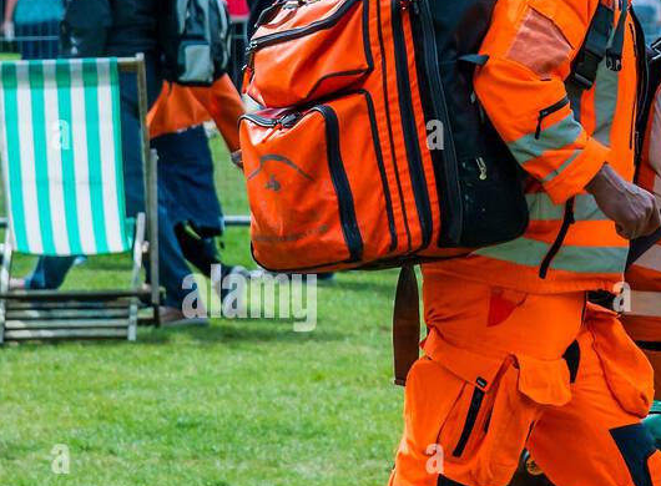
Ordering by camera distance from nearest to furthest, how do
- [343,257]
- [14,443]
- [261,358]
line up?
[343,257] < [14,443] < [261,358]

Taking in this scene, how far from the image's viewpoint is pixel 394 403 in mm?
9431

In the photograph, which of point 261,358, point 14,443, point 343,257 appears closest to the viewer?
point 343,257

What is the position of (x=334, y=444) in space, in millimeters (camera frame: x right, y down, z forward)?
(17, 770, 8556)

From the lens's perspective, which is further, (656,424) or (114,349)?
(114,349)

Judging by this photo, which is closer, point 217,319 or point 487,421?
point 487,421

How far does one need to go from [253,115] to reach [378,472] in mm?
3647

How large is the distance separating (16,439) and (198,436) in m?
0.71

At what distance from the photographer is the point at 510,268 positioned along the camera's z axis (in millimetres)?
4633

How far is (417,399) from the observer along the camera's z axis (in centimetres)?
472

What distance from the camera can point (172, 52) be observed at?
11.5 meters

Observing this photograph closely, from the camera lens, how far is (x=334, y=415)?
9.08 meters

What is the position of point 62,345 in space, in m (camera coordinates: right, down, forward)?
(-1.30, 0.50, 10.86)

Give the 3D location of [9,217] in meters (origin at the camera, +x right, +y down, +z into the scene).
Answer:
(-1.58, -0.13, 11.03)

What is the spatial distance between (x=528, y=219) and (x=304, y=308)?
24.0 ft

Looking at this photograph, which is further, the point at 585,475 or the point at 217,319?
the point at 217,319

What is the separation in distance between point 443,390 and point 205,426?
4225 mm

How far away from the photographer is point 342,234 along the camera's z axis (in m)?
4.48

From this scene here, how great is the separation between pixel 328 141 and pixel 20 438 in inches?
176

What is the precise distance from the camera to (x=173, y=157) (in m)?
11.9

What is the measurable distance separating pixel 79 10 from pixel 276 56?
7032 millimetres

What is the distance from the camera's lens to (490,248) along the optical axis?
15.2 feet

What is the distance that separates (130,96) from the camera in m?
11.6
